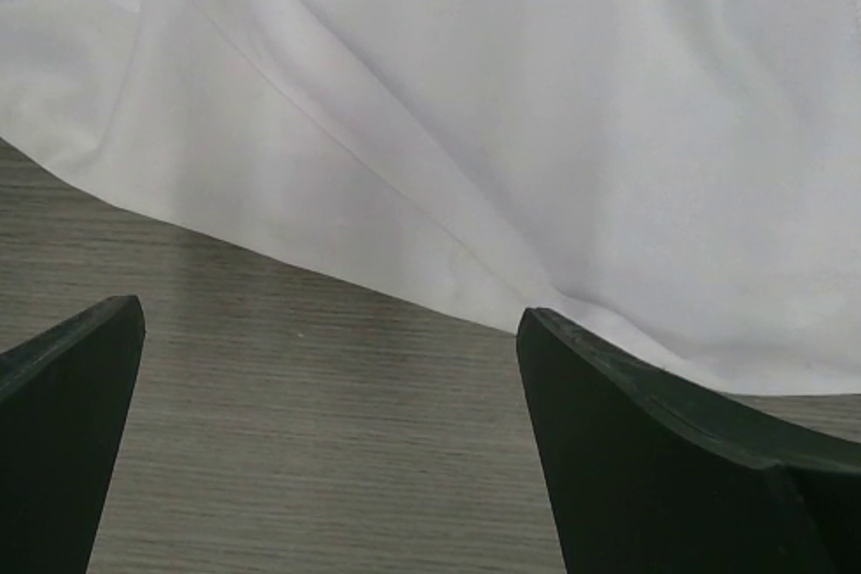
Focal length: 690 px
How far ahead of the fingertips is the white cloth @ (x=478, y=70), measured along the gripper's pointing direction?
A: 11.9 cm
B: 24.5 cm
A

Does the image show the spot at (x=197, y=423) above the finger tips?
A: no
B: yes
A

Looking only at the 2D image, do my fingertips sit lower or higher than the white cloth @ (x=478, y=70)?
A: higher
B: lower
B

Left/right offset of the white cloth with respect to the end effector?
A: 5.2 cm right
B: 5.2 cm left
A

